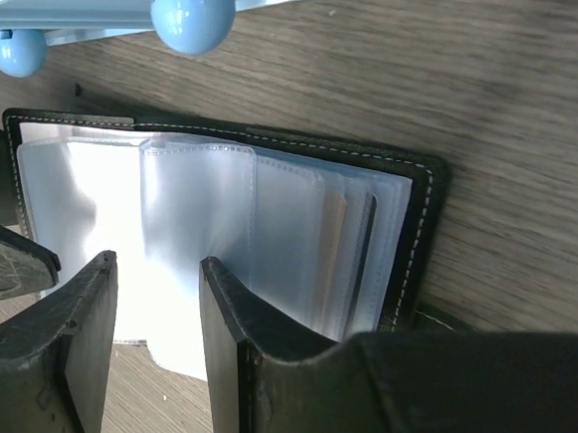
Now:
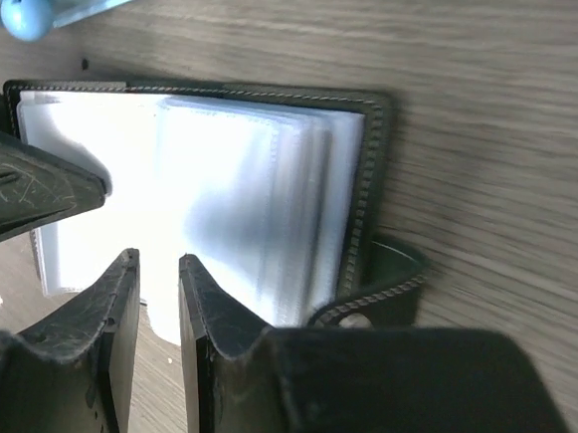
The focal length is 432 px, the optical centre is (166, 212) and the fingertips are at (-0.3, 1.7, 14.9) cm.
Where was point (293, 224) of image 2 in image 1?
[317, 290]
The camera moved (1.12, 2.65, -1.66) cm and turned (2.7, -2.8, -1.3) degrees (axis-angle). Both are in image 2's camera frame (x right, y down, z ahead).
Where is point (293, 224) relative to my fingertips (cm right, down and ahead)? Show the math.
In image 1: (317, 290)
Lens distortion: small
Corrected for the turn = (317, 290) rotated by (-2.7, 2.8, 1.3) degrees = (341, 317)
Parallax in y = 317 - 224 = 93 px
Pixels from centre = 317 - 212 = 105 px
Depth = (focal length * move down - pixels from centre * move ahead) / parallax = (432 * 2.65 - 105 * (-1.66)) / 93 = (1144.8 - (-174.3)) / 93 = 1319.1 / 93 = 14.2 cm
Right of the camera = (x - centre x) * depth / focal length = (293 - 166) * 14.2 / 432 = 4.2 cm
Down from the camera = (y - centre y) * depth / focal length = (224 - 212) * 14.2 / 432 = 0.4 cm
From the fingertips = (right, down, depth) - fingertips = (4.2, 0.4, 14.2) - (-0.3, 1.7, 14.9) = (4.5, -1.3, -0.7) cm
Would the fingertips close on that exact spot? maybe
